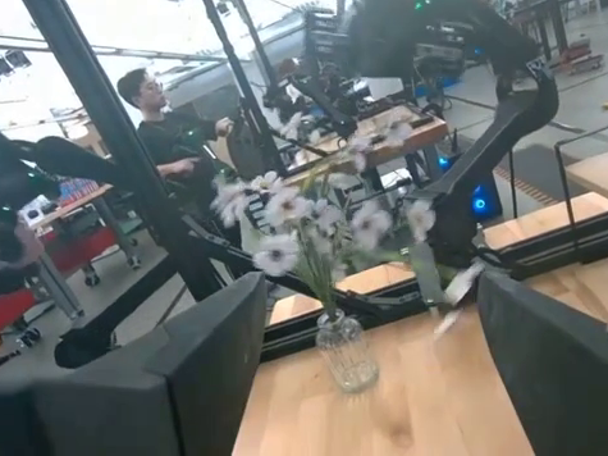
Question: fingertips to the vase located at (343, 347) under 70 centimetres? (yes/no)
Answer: Yes.

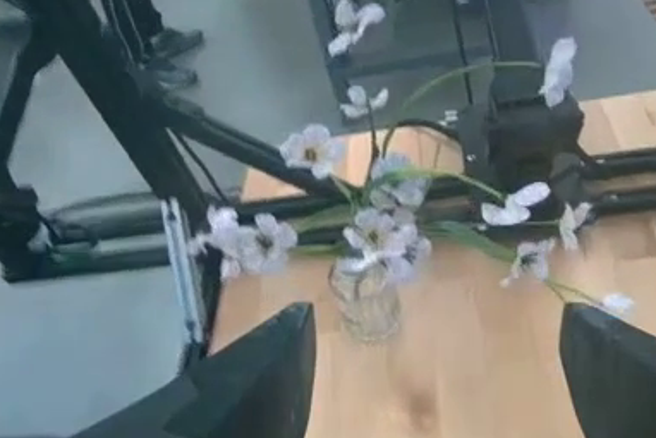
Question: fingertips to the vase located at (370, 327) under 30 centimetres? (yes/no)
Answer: No.

